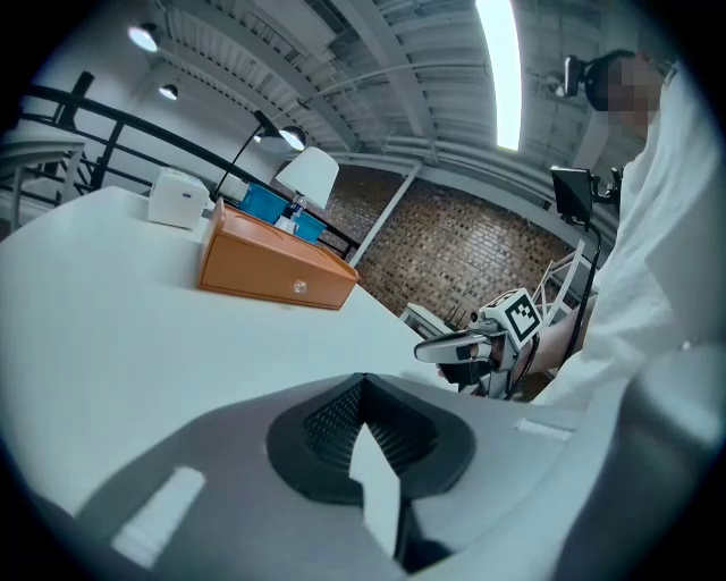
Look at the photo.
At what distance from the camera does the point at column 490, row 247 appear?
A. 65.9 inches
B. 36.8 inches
A.

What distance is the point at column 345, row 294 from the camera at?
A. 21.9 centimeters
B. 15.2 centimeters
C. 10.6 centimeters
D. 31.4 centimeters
D.

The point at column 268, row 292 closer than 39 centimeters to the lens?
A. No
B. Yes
B.

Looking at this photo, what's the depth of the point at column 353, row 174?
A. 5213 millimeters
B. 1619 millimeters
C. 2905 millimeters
C.

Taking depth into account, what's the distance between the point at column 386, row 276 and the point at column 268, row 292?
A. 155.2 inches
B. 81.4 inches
B.

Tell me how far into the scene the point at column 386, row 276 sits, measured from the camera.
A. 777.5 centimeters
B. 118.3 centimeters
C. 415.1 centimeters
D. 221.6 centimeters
D.

